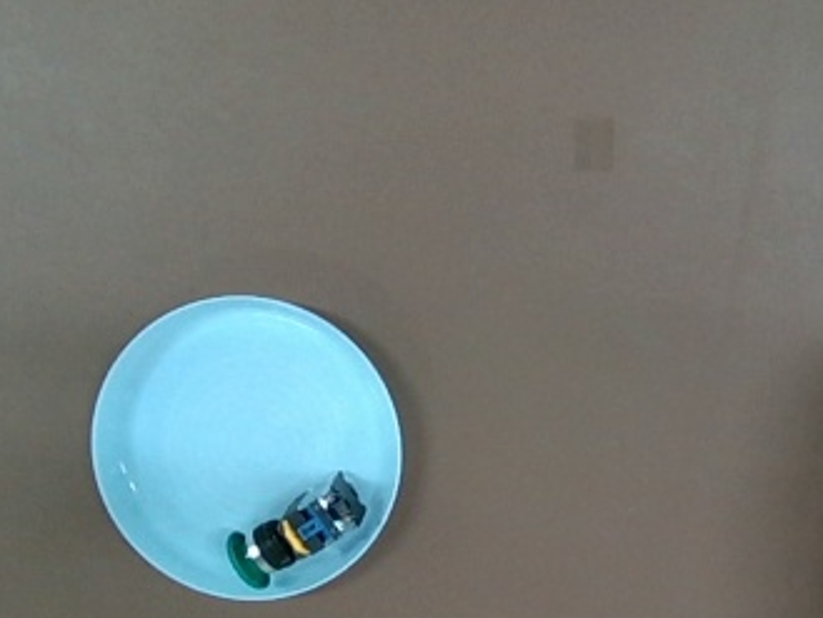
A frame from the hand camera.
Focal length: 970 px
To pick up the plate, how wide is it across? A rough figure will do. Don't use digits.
Eighteen centimetres.

